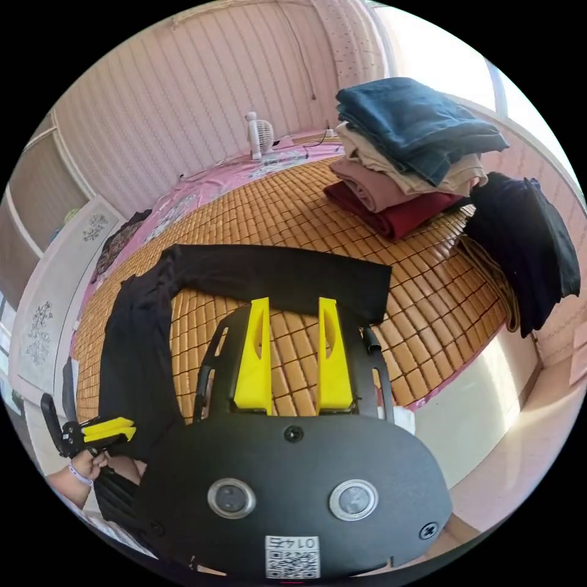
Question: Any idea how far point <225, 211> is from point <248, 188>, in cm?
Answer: 17.0 cm.

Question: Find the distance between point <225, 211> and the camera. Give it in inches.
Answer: 21.4 in.

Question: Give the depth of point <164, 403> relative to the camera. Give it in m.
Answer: 0.237 m.

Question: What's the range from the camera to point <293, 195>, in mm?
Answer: 483 mm.

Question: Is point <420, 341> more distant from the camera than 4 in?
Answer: Yes.

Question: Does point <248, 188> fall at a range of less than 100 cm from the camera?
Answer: Yes.

